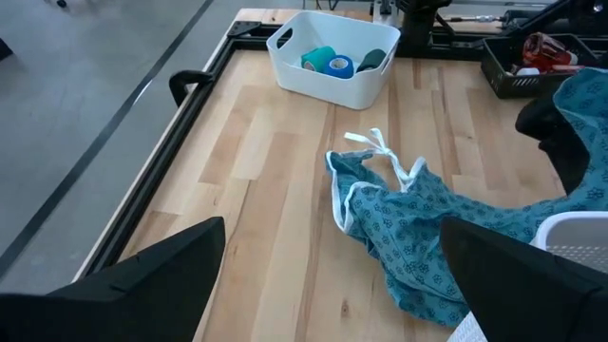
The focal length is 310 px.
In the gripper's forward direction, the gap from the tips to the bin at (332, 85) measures 16.0 inches.
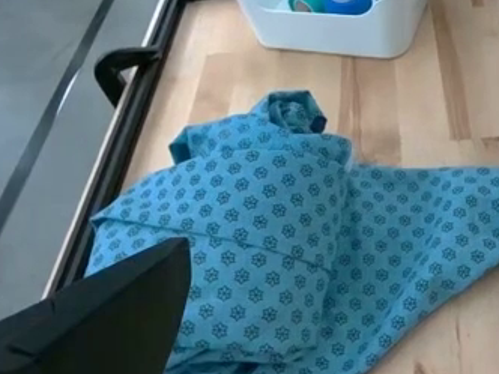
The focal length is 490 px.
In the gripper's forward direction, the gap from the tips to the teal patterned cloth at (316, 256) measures 7.7 inches.
